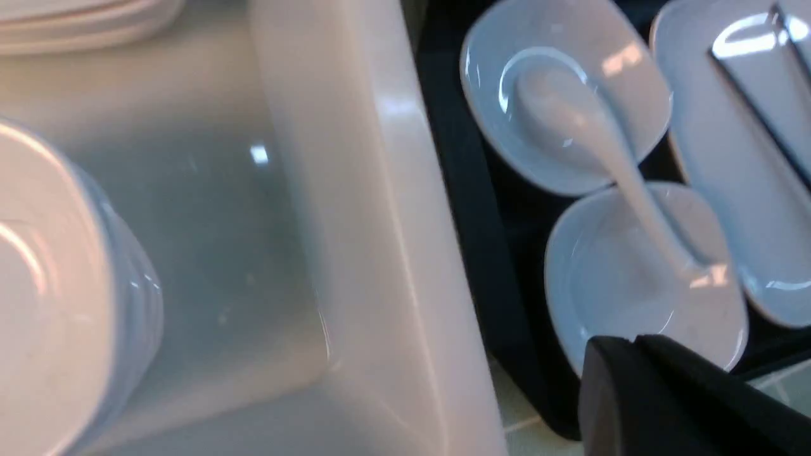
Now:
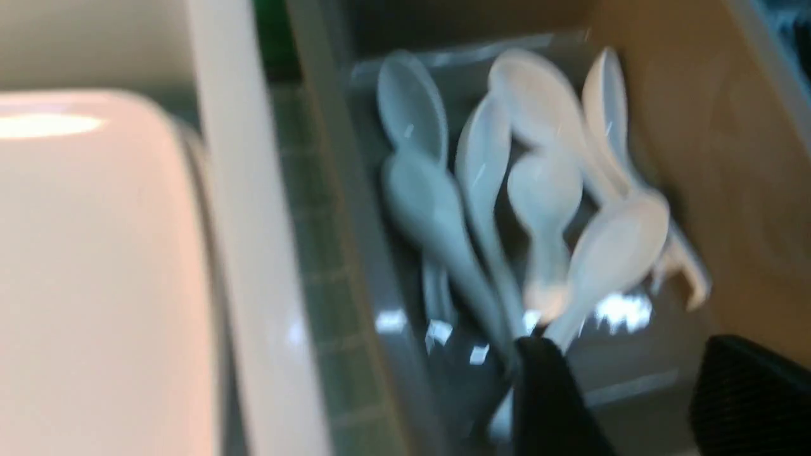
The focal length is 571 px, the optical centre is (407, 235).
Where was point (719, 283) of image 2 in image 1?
out of view
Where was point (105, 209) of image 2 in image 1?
out of view
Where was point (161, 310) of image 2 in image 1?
out of view
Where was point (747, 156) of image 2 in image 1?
out of view
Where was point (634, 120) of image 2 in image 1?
out of view
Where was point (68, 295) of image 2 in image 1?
out of view
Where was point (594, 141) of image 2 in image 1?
out of view
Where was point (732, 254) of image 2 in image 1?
out of view
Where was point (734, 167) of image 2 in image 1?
out of view
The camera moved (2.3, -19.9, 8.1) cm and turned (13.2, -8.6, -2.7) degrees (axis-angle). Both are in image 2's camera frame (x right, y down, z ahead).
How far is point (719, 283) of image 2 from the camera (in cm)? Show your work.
Same point in image 1: out of view, so can't triangulate
Depth ~ 29.9 cm
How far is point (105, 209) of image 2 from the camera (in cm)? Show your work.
Same point in image 1: out of view, so can't triangulate
Depth ~ 23.4 cm
